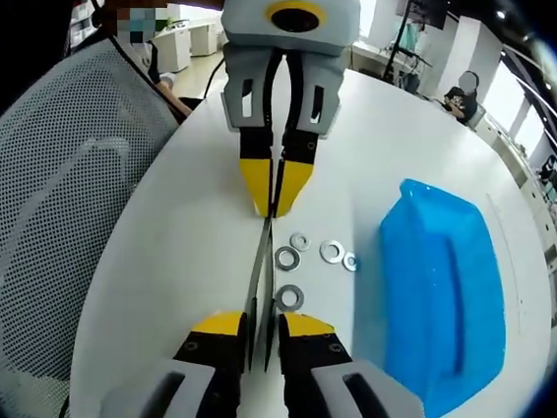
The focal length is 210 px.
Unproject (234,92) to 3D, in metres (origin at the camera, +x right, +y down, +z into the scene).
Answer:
(-0.028, -0.077, 0.120)

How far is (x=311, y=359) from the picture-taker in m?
0.061

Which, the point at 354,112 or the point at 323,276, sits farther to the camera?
the point at 354,112

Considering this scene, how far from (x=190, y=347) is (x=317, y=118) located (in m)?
0.146

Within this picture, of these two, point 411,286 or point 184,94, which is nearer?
point 411,286

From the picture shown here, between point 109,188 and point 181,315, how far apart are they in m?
0.149

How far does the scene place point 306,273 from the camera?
14.1cm

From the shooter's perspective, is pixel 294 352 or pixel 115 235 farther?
pixel 115 235

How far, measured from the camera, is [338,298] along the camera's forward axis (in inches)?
5.21

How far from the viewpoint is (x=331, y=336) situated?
0.248 ft

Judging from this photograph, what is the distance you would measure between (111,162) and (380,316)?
0.908 feet

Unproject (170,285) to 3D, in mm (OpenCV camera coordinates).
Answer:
(-73, 52, 122)

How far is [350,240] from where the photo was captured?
0.162 meters

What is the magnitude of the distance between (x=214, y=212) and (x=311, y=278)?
0.091 m

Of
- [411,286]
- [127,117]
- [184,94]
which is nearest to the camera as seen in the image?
[411,286]

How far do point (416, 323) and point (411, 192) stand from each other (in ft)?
0.294

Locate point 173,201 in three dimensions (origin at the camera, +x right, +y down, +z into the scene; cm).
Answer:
(-9.0, -0.8, 16.3)

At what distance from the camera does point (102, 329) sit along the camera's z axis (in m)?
0.089

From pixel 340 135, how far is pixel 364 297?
0.204m

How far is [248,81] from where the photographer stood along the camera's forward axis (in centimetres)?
11.8

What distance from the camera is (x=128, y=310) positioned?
10.4cm

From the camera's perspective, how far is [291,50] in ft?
0.365

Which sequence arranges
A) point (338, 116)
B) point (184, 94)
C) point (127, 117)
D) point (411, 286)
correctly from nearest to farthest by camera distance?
1. point (411, 286)
2. point (127, 117)
3. point (338, 116)
4. point (184, 94)
